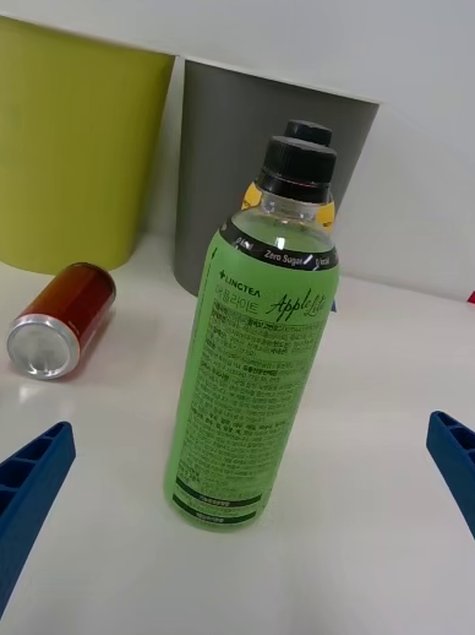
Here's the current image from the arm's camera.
Depth of the green bottle at (x=260, y=370) from the viewer, in cm? Answer: 21.5
Depth of point (x=98, y=260) from the viewer, in cm? Answer: 51.1
Depth of point (x=218, y=524) from the viewer, in cm? Answer: 26.5
Depth of point (x=203, y=528) from the viewer, in cm? Answer: 27.4
Depth of point (x=410, y=318) from the viewer, in cm? Answer: 58.8
